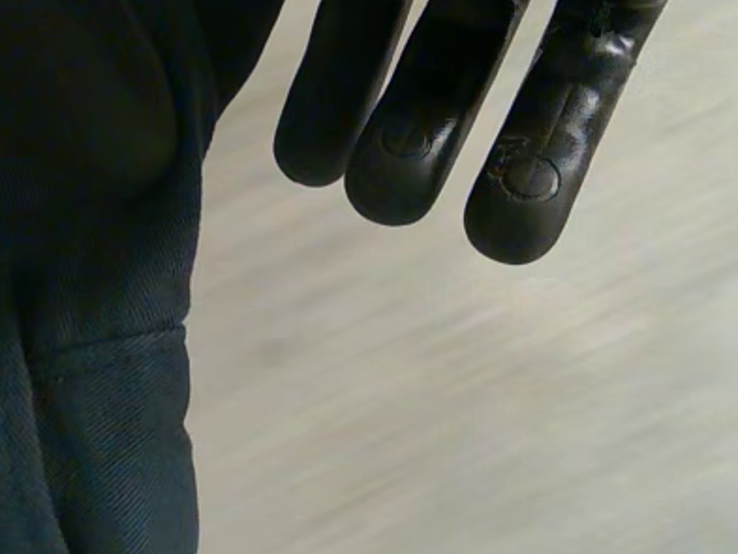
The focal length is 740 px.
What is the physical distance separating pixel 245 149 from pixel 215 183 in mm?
35

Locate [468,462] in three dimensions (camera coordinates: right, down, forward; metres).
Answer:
(0.069, 0.132, 0.543)

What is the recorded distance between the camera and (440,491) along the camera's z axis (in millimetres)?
538

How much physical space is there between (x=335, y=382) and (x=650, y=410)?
229mm

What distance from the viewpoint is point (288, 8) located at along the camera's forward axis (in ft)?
1.89

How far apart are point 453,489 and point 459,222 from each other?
0.630 ft

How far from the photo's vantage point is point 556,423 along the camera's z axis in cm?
55.4

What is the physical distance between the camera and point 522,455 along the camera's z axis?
0.55 m

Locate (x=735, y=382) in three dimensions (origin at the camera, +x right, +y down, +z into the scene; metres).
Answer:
(0.265, 0.076, 0.572)

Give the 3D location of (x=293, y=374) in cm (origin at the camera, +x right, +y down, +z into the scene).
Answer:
(-5.5, 7.0, 53.6)

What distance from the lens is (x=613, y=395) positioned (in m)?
0.56

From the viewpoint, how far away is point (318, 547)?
0.52 metres

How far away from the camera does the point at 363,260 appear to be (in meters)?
0.55

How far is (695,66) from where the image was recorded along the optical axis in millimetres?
599

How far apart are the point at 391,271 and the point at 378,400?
9.4 cm

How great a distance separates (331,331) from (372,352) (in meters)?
0.03

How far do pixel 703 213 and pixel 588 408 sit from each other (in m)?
0.17

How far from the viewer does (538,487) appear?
1.794ft
